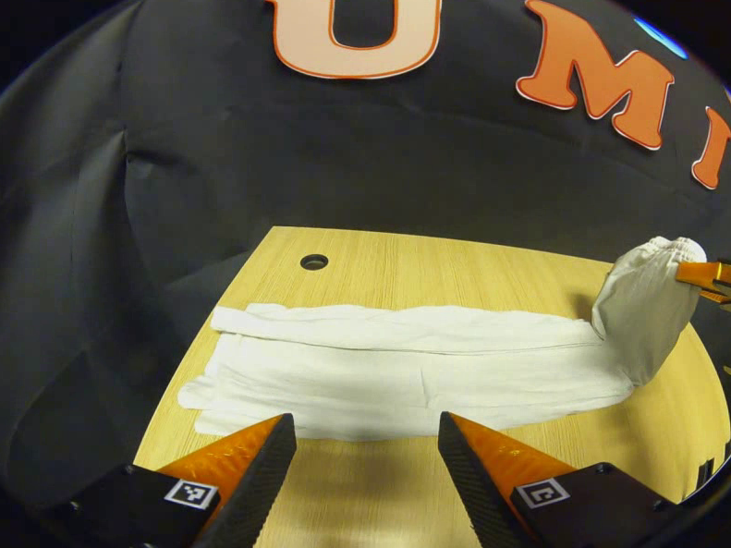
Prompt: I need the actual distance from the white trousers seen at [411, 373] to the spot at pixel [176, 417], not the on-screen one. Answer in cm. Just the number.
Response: 29.8

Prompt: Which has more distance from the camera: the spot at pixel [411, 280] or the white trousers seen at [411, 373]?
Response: spot at pixel [411, 280]

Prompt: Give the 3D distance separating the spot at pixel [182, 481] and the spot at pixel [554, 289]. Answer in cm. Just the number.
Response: 59.9

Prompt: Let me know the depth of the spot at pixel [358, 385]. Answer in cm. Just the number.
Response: 31.3

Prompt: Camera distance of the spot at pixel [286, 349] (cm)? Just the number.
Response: 35.3

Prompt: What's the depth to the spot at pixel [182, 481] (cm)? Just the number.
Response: 6.0

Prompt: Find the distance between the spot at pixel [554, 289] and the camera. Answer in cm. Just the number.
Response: 48.2

